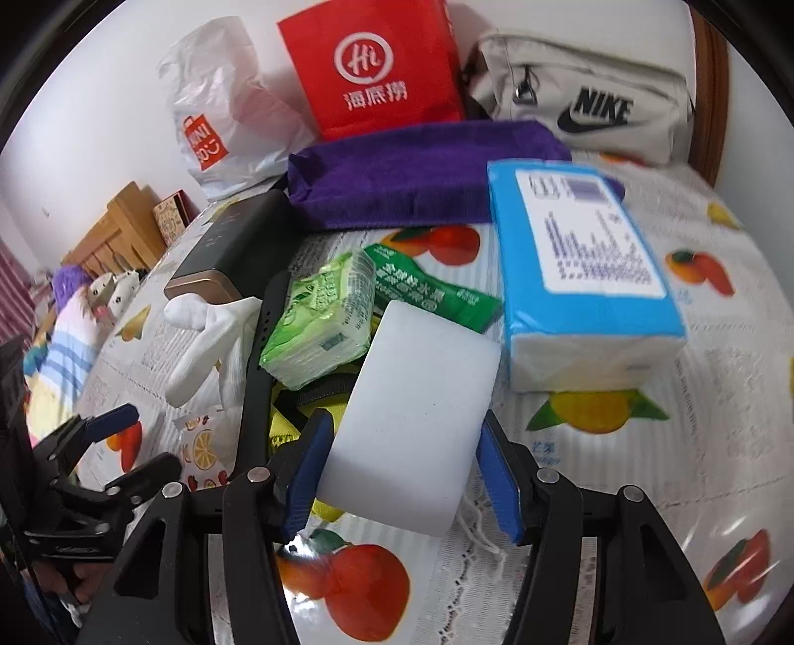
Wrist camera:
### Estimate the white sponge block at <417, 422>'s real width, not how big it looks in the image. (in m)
0.049

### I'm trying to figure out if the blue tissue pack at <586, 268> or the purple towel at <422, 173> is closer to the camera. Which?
blue tissue pack

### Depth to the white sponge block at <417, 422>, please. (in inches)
4.0

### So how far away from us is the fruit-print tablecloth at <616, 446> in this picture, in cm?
12.0

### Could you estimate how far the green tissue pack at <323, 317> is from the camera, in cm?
12.1

